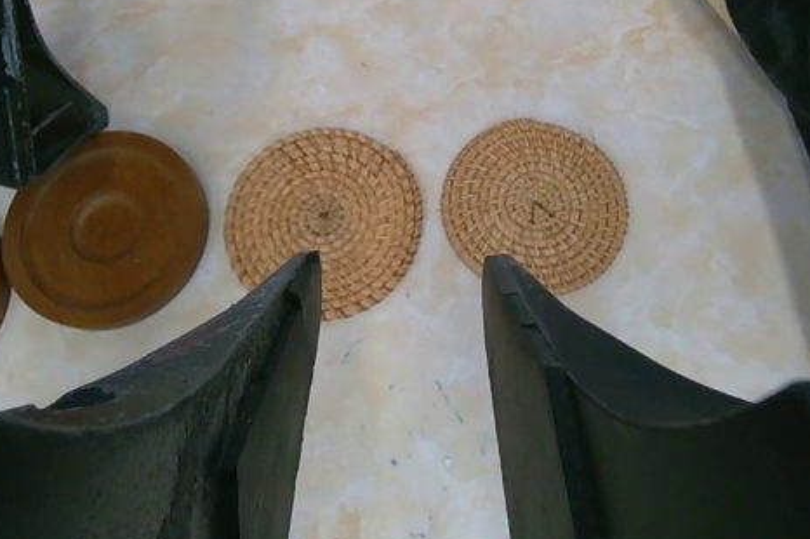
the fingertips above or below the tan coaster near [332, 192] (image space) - Below
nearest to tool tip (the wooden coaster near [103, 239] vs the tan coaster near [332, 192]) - The tan coaster
